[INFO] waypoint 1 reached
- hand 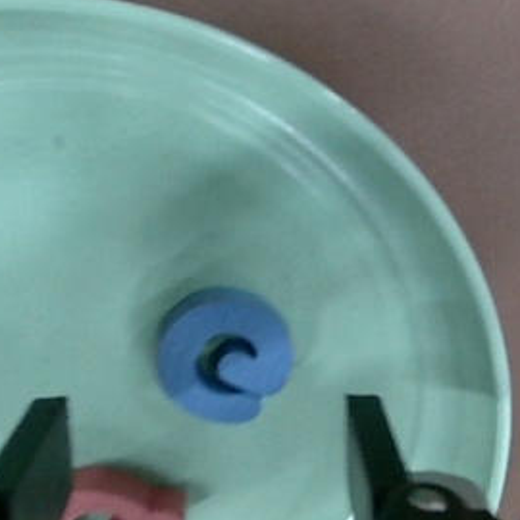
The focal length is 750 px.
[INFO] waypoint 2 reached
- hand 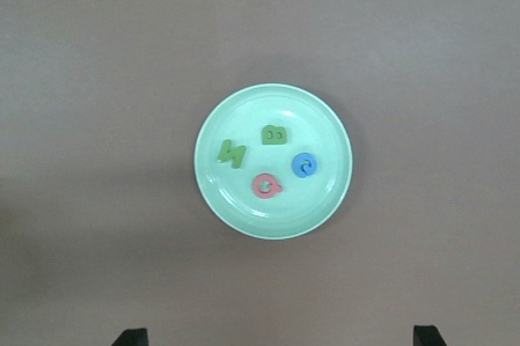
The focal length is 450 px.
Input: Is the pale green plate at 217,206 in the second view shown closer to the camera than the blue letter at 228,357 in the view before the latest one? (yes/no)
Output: no
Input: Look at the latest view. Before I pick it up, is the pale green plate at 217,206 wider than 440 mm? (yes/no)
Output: no
